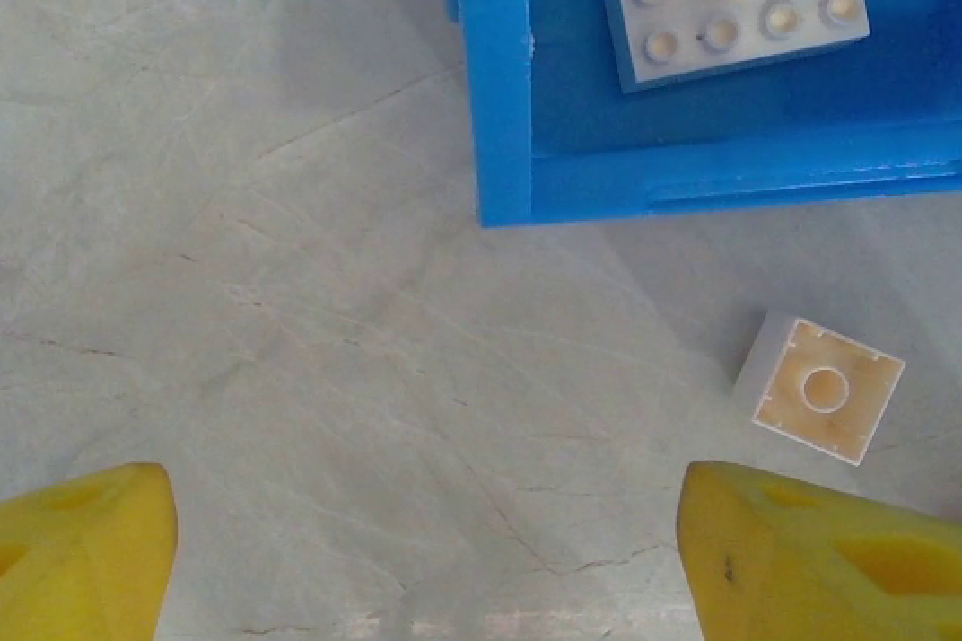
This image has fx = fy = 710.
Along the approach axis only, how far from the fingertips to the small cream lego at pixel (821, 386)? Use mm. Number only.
87

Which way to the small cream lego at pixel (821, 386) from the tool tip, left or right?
right

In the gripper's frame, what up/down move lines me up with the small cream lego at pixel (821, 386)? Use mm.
down 49

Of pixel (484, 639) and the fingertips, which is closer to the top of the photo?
the fingertips

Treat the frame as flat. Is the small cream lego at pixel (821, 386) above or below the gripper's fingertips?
above

